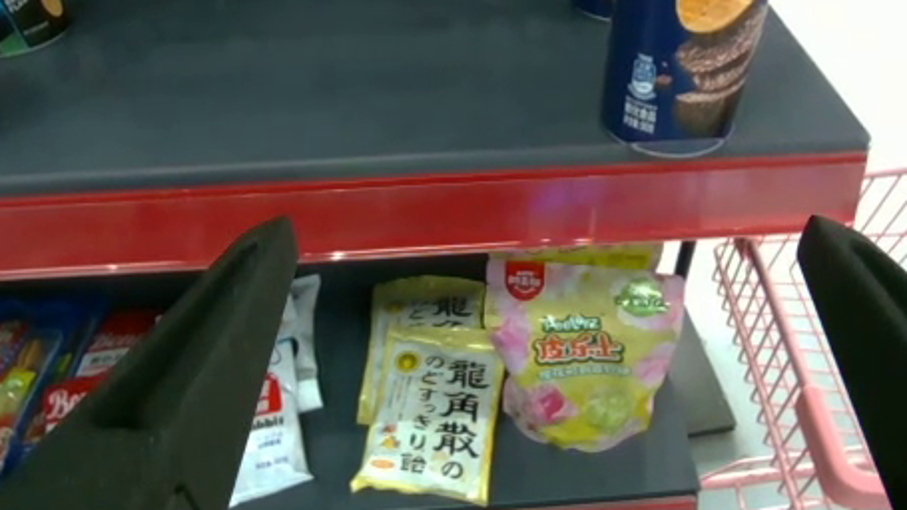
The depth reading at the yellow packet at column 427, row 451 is 25 inches.
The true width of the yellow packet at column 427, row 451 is 5 inches.
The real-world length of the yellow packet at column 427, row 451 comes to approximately 7 inches.
